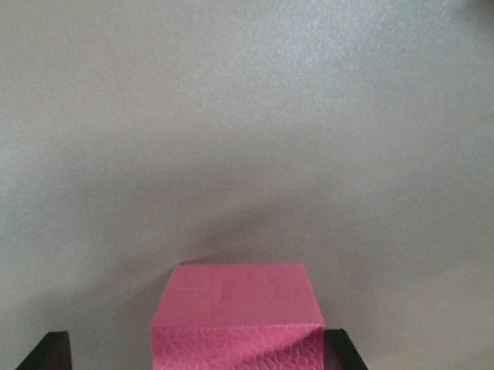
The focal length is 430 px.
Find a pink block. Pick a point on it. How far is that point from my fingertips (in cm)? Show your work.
Where the fingertips would meet: pixel (198, 336), depth ~ 16.4 cm
Pink block: pixel (238, 328), depth ~ 14.3 cm
Ahead = object depth - fingertip depth = 14.3 - 16.4 = -2.1 cm
Right of the fingertips ~ 1.5 cm
Down from the fingertips ~ -1.0 cm
Straight-line distance = sqrt(ahead**2 + right**2 + down**2) = sqrt((-2.1)**2 + 1.5**2 + (-1.0)**2) = 2.8 cm
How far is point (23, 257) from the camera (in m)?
0.204
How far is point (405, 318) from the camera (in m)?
0.206
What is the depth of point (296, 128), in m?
0.193
